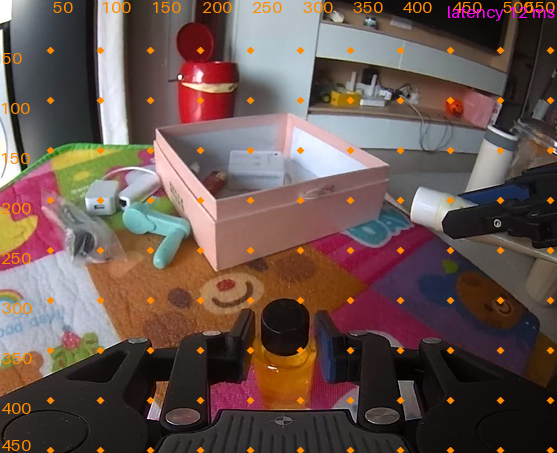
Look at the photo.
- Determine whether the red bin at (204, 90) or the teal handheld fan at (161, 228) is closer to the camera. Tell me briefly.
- The teal handheld fan sits closer.
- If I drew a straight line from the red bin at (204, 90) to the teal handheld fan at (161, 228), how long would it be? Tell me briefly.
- Best guess: 104.2 centimetres.
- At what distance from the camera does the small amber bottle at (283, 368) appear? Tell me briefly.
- 12.5 centimetres from the camera.
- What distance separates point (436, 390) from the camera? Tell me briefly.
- Around 7.0 centimetres.
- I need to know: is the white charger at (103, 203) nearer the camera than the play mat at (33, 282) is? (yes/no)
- No
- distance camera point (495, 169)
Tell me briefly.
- The depth is 51.4 centimetres.
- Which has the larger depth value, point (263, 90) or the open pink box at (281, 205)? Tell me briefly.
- point (263, 90)
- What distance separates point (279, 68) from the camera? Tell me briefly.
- That's 165.4 centimetres.
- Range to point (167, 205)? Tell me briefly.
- Its depth is about 36.8 centimetres.
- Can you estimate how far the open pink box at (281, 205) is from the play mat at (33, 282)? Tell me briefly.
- Just about 23.9 centimetres.
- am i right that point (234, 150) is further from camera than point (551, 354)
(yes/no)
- Yes
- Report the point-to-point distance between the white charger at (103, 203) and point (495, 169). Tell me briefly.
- They're about 61.4 centimetres apart.
